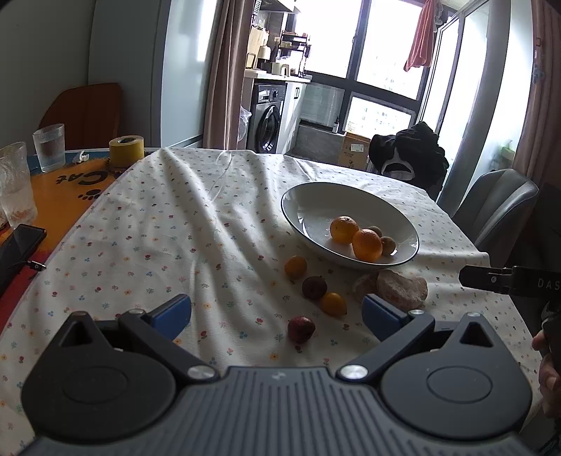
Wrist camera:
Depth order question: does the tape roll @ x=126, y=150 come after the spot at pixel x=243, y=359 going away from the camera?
Yes.
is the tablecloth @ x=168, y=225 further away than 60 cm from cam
No.
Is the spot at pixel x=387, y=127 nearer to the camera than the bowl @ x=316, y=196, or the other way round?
The bowl @ x=316, y=196.
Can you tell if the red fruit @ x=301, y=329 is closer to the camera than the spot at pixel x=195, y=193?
Yes.
